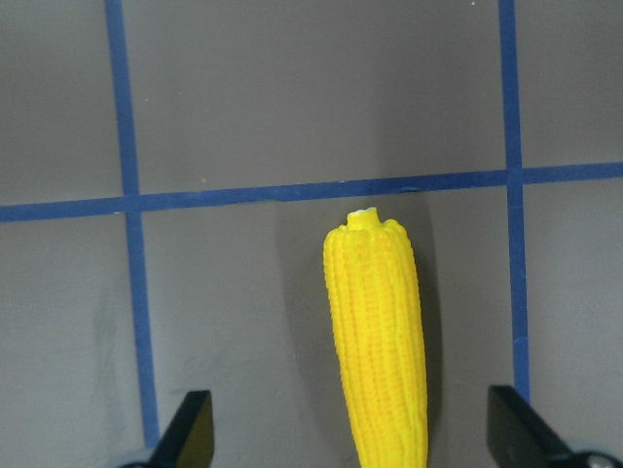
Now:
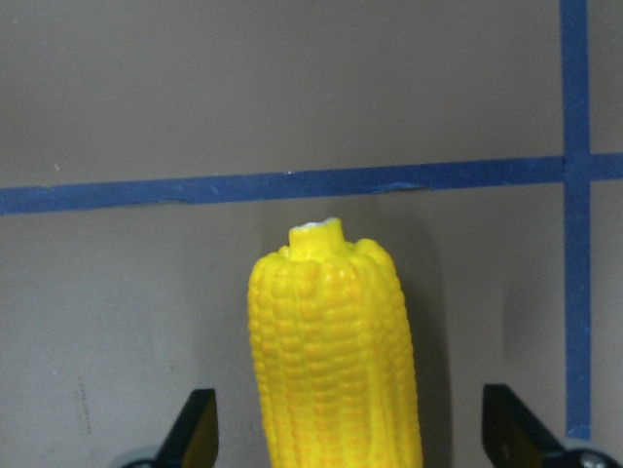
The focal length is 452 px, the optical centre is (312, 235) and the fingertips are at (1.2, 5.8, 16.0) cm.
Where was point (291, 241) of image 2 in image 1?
[348, 220]
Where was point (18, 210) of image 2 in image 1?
[179, 206]
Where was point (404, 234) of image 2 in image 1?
[412, 217]
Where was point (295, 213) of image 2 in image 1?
[345, 206]
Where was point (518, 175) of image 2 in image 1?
[479, 181]
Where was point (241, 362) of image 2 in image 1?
[311, 299]
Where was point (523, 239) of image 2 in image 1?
[483, 221]
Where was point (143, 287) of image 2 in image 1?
[253, 253]
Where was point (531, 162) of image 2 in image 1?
[487, 173]
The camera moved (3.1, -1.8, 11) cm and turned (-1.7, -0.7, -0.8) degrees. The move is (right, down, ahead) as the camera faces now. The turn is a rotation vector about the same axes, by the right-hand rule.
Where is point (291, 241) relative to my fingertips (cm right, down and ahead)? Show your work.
Same point in image 1: (348, 220)
Lens distortion: small
Without the rotation = (348, 220) rotated by (1.7, 0.7, 0.8) degrees = (354, 207)
Disparity in x = 354 - 291 = 63 px
Pixels from centre = 354 - 312 = 42 px
Depth = (focal length * move right - pixels from centre * move ahead) / disparity = (452 * 3.1 - 42 * 11) / 63 = (1401.2 - 462) / 63 = 939.2 / 63 = 14.9 cm
Right of the camera = (x - centre x) * depth / focal length = (291 - 312) * 14.9 / 452 = -0.7 cm
Down from the camera = (y - centre y) * depth / focal length = (241 - 235) * 14.9 / 452 = 0.2 cm
From the fingertips = (right, down, depth) - fingertips = (-0.7, 0.2, 14.9) - (1.2, 5.8, 16.0) = (-1.9, -5.6, -1.1) cm
Would the fingertips close on that exact spot? no
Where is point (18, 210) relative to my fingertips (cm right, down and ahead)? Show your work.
Same point in image 1: (179, 206)
Lens distortion: small
Without the rotation = (179, 206) rotated by (1.7, 0.7, 0.8) degrees = (185, 191)
Disparity in x = 185 - 18 = 167 px
Pixels from centre = 185 - 312 = -127 px
Depth = (focal length * move right - pixels from centre * move ahead) / disparity = (452 * 3.1 - (-127) * 11) / 167 = (1401.2 - (-1397)) / 167 = 2798.2 / 167 = 16.8 cm
Right of the camera = (x - centre x) * depth / focal length = (18 - 312) * 16.8 / 452 = -10.9 cm
Down from the camera = (y - centre y) * depth / focal length = (210 - 235) * 16.8 / 452 = -0.9 cm
From the fingertips = (right, down, depth) - fingertips = (-10.9, -0.9, 16.8) - (1.2, 5.8, 16.0) = (-12.1, -6.7, 0.8) cm
Would the fingertips close on that exact spot? no
